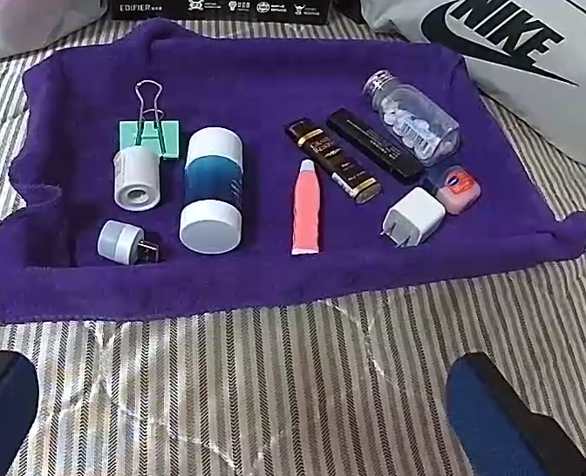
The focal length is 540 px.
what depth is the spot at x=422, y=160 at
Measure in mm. 384 millimetres
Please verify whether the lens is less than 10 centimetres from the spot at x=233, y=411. no
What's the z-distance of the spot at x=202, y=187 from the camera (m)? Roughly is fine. 0.31 metres
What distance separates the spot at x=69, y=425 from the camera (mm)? 253 millimetres
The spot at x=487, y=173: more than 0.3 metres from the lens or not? yes
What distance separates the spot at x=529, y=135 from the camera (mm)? 448 millimetres
